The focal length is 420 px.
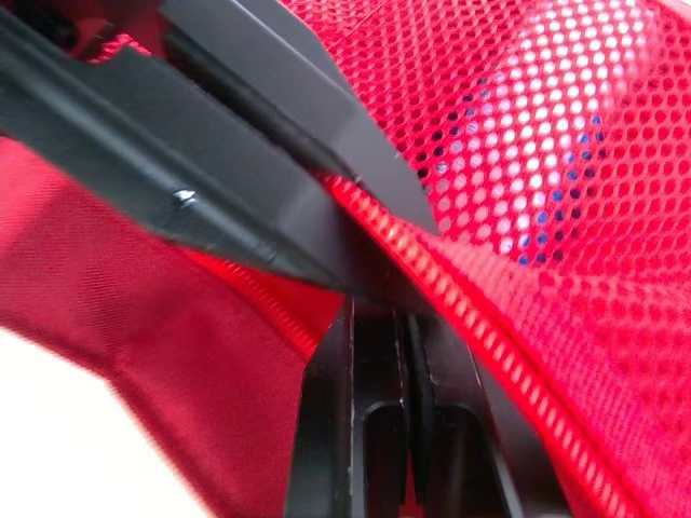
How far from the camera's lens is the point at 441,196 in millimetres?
97

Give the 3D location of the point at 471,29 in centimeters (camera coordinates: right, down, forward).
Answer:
(3.5, -6.4, 11.7)

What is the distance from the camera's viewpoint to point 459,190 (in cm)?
9.7

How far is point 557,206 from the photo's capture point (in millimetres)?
96

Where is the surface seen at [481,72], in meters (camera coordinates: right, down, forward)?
(0.035, -0.049, 0.110)

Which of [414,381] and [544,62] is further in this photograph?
[544,62]

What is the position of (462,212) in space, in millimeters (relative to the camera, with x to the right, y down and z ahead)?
(26, -11, 95)

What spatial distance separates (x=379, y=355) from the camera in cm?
6.5

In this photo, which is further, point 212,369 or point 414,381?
point 212,369

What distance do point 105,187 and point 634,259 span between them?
0.108m

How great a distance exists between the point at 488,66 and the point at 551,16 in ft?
0.085

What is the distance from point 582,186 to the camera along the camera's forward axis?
0.324 feet

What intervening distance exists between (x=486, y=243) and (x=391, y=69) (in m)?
0.057

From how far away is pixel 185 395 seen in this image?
114 mm

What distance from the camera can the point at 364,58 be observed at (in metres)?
0.119

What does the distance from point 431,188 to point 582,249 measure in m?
0.037

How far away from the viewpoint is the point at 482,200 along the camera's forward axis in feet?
0.317

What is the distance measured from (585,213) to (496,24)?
0.196 feet

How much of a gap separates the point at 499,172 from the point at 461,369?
0.055 meters

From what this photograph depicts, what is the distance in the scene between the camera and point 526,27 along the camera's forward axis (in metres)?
0.115
